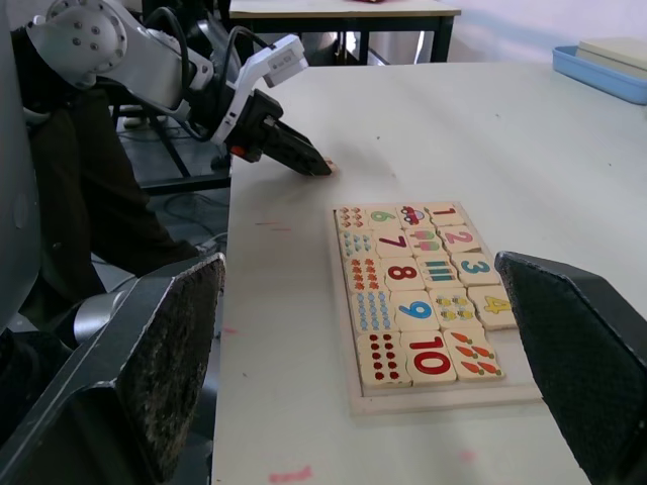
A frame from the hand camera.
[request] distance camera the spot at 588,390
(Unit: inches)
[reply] 2.6 inches
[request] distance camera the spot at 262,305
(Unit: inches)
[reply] 10.8 inches
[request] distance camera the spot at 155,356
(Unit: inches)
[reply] 2.5 inches
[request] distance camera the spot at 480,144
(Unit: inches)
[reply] 18.6 inches
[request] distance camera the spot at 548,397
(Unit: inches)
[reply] 3.1 inches
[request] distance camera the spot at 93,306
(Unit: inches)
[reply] 16.7 inches
